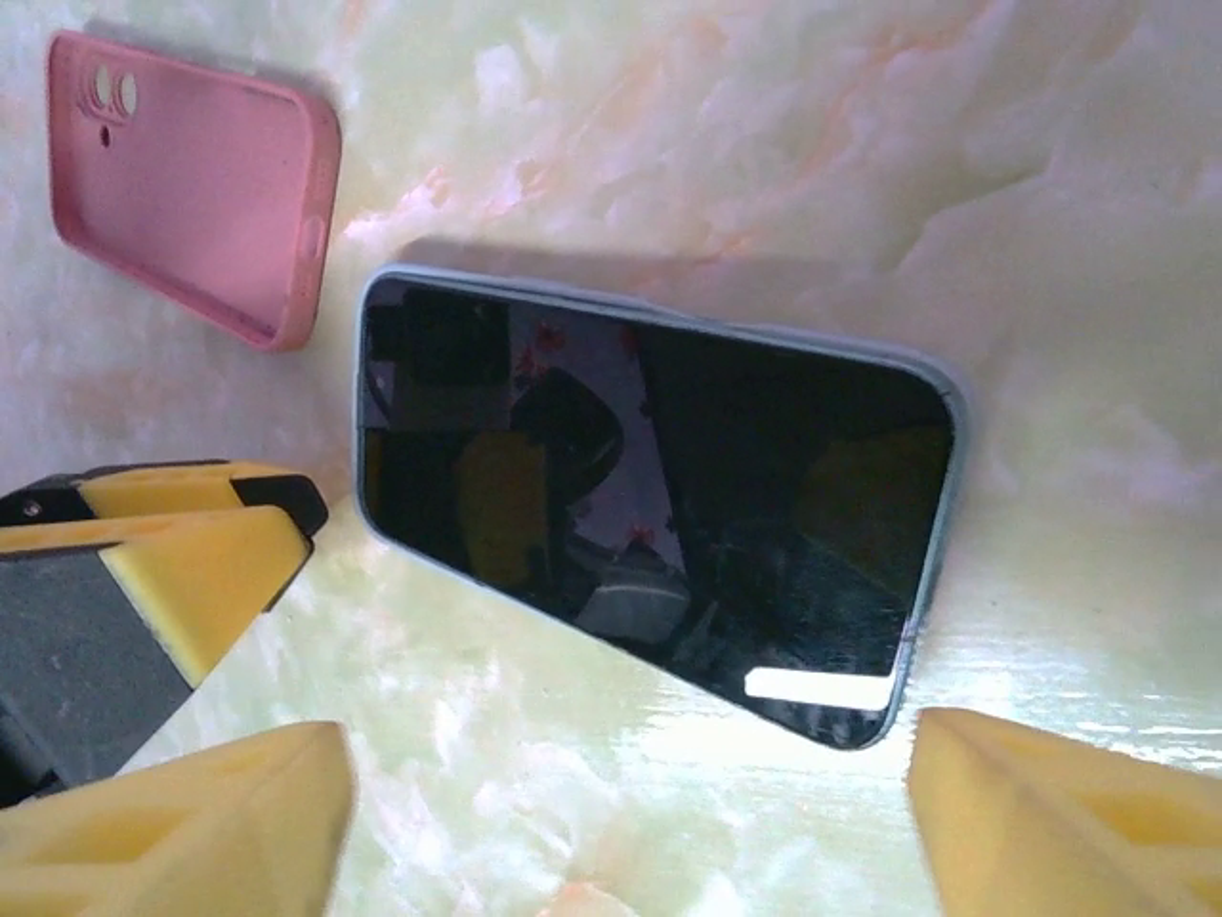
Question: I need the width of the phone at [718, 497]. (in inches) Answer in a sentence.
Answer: From the image, the width of the phone at [718, 497] is estimated at 3.0 inches.

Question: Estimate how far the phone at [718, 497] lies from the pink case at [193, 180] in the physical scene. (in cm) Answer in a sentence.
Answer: The pink case at [193, 180] and the phone at [718, 497] sit about 20.8 centimetres from each other.

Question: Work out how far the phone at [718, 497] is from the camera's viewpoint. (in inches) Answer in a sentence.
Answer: The camera is separated from the phone at [718, 497] by 5.9 inches.

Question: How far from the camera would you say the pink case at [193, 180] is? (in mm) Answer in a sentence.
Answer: From the viewpoint of this photo, the pink case at [193, 180] is 241 millimetres away.

